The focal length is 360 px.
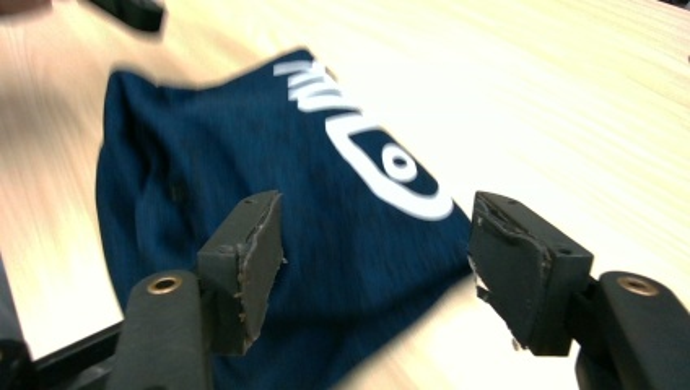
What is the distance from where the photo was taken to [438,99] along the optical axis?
28.4cm

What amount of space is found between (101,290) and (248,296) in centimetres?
17.1

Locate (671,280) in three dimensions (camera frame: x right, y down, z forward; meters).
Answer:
(0.179, 0.047, 0.193)

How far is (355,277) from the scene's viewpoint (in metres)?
0.17

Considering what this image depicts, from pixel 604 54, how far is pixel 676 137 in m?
0.11

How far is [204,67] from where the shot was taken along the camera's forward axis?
12.51 inches

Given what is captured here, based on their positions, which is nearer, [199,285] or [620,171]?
[199,285]

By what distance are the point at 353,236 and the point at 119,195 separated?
0.15 m

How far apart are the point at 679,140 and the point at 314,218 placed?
0.27 m

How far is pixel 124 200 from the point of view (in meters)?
0.21

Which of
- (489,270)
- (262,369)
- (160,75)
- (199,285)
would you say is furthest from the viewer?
(160,75)

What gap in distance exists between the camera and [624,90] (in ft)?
0.95

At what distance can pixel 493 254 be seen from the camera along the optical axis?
0.09 metres

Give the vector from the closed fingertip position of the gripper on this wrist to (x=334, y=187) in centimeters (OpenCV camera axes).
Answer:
(-1.4, -1.0, 7.5)

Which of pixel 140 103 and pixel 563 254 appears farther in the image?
pixel 140 103

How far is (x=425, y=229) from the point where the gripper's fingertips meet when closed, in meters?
0.07

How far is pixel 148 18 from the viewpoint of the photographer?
7.13 inches

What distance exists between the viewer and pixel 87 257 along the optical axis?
8.15 inches

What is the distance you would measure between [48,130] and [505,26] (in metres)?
0.41

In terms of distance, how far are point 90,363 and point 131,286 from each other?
3.8 cm

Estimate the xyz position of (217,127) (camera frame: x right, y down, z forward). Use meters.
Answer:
(-0.078, -0.041, 0.218)

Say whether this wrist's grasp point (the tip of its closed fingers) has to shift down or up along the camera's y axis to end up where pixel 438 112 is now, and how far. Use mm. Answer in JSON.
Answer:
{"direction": "up", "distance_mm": 70}

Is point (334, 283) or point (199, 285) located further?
point (334, 283)

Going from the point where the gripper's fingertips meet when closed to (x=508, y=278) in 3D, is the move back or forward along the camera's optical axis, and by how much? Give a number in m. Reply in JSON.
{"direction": "back", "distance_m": 0.031}

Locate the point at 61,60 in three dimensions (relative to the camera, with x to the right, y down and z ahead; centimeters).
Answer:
(-26.6, -12.6, 33.0)

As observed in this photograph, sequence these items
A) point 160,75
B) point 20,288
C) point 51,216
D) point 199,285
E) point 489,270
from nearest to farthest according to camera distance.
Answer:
point 199,285 < point 489,270 < point 20,288 < point 51,216 < point 160,75

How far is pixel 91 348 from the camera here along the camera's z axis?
0.17 metres
